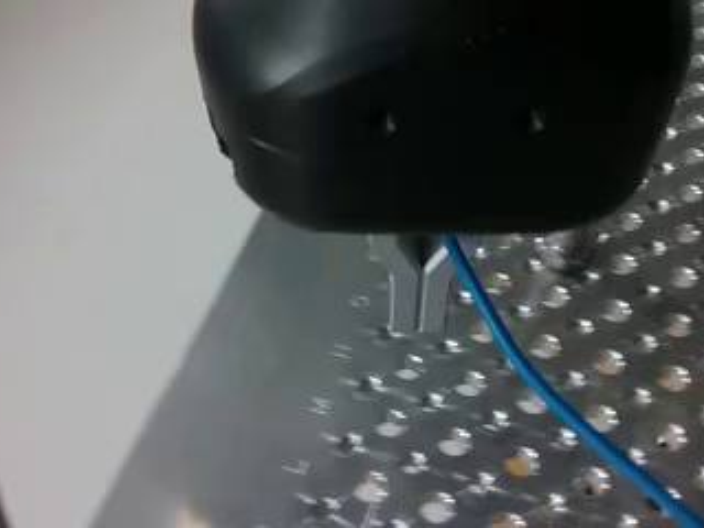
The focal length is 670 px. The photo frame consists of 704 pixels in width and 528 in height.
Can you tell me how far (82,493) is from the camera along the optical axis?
0.196m

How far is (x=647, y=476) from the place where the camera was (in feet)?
0.616

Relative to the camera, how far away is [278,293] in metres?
0.234

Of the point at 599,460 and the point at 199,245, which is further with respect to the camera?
the point at 199,245

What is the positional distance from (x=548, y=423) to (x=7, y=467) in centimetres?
16.4

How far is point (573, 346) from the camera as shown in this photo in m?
0.216

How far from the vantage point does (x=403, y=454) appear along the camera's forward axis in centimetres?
19.8

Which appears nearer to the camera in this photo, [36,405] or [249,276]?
[36,405]

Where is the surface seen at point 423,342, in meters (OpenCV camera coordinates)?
(0.024, 0.026, 0.220)

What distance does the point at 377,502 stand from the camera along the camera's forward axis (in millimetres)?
190

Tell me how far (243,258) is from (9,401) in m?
0.088

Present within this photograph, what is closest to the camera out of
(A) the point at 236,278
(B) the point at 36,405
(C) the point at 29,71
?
(B) the point at 36,405

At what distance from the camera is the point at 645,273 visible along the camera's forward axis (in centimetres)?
23.1

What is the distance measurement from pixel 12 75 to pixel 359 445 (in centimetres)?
23.7

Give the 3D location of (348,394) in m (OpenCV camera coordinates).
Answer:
(-0.001, 0.041, 0.210)

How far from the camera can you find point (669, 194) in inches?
9.89

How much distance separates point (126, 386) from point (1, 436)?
3.9 cm

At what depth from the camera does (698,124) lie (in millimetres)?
273

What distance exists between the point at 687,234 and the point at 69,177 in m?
0.237

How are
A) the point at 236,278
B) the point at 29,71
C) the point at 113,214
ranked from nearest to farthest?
1. the point at 236,278
2. the point at 113,214
3. the point at 29,71

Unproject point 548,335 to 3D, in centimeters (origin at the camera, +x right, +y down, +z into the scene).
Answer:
(6.5, 2.4, 21.8)
